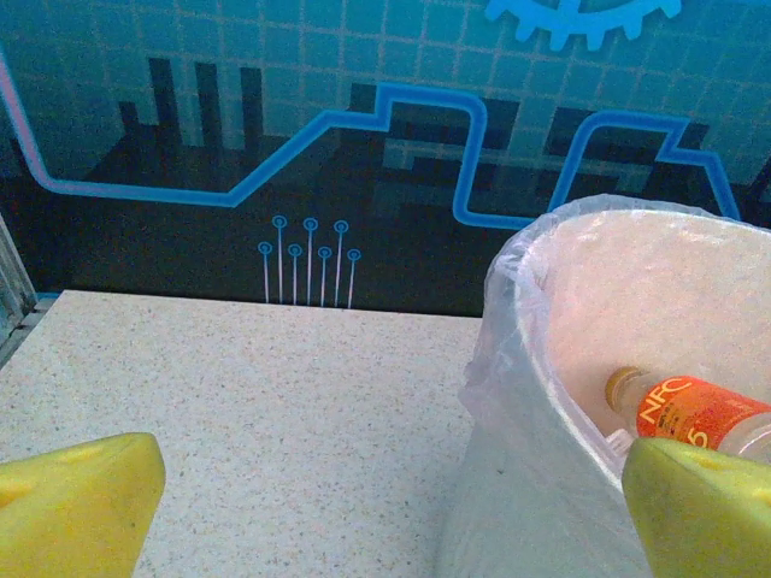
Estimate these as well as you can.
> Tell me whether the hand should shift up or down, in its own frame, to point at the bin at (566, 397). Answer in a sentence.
In the gripper frame, pointing straight at the bin at (566, 397) requires the gripper to move down.
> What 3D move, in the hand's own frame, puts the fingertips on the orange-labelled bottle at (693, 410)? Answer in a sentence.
Move the gripper 16.8 cm to the right, 10.6 cm down and 13.6 cm forward.
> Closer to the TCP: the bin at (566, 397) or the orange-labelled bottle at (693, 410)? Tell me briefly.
Should be the bin.
